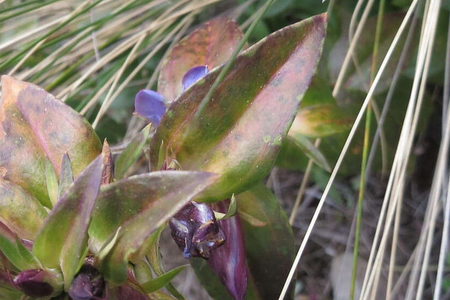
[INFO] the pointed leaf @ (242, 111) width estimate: 22 millimetres
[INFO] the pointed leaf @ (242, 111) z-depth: 198 millimetres
